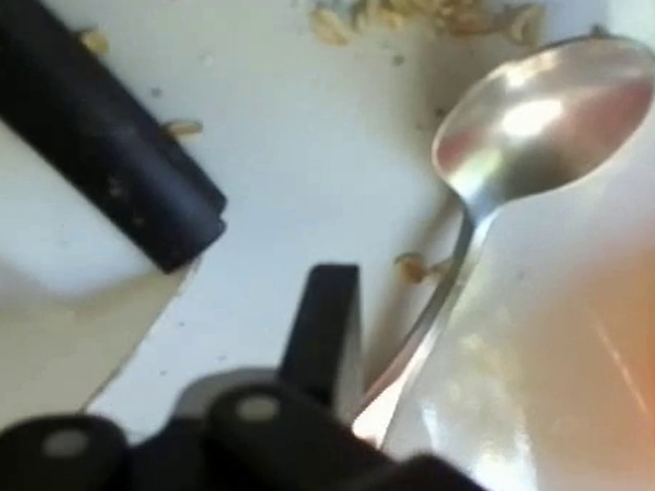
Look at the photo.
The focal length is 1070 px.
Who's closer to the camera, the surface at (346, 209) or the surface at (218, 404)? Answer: surface at (218, 404)
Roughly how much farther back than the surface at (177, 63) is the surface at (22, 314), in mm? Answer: 30
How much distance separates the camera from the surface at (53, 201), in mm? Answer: 197
